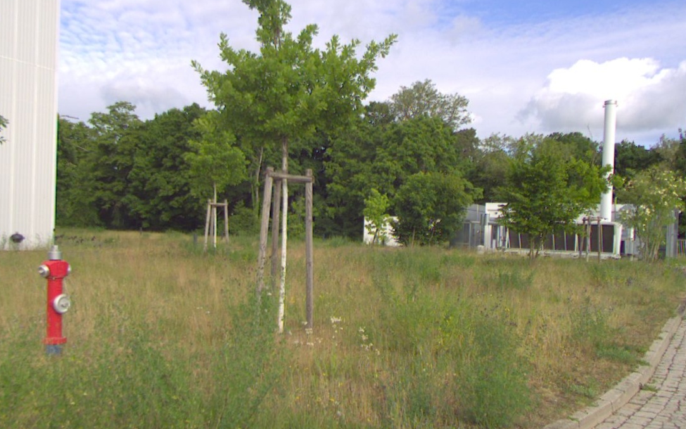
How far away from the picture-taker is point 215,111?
826 centimetres

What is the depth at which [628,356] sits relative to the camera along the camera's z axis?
302 inches

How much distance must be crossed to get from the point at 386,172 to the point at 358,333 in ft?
174

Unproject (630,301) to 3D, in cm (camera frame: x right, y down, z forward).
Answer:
(589, 174, 1334)

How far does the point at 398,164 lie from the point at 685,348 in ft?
167

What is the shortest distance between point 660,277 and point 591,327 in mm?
11733

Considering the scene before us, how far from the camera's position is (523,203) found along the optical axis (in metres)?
21.7

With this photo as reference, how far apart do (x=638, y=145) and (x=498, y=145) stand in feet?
51.5

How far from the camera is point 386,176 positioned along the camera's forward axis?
59.9m

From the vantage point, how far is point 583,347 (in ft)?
25.9

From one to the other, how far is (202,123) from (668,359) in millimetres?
6712

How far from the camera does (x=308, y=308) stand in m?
9.87

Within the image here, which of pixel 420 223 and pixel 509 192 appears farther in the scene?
pixel 420 223

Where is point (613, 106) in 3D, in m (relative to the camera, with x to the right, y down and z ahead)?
(17.11, -6.57, 41.61)

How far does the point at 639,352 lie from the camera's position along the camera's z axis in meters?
7.87

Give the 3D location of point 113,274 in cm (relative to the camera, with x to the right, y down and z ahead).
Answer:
(-497, 124, 1329)

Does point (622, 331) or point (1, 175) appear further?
point (1, 175)

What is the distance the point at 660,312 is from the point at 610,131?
106 ft

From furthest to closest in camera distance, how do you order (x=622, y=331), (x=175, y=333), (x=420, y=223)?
(x=420, y=223) > (x=622, y=331) > (x=175, y=333)

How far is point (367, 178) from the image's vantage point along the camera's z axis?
61.4 meters

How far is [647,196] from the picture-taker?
25623 millimetres

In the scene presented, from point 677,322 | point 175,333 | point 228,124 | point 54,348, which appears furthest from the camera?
point 677,322
